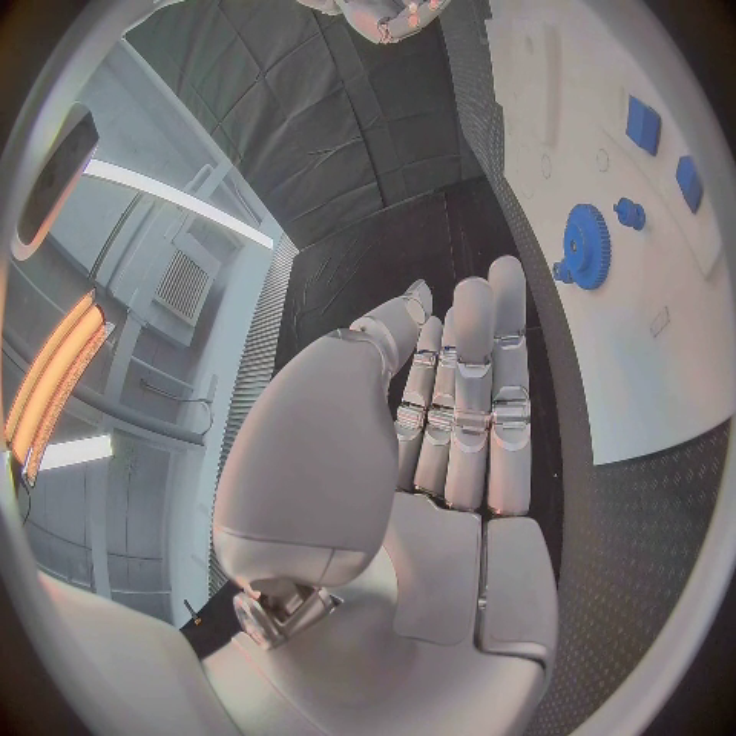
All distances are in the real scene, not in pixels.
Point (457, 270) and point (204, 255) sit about 6.9 ft from each other.
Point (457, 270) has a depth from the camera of 2.5 ft.
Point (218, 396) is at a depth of 4.6 ft.
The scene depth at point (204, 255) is 4.7 ft.
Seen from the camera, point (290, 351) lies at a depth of 3.4 ft.
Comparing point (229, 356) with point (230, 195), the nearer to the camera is point (229, 356).
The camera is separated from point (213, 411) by 4.5 ft.
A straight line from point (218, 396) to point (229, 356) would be 0.9 ft long.
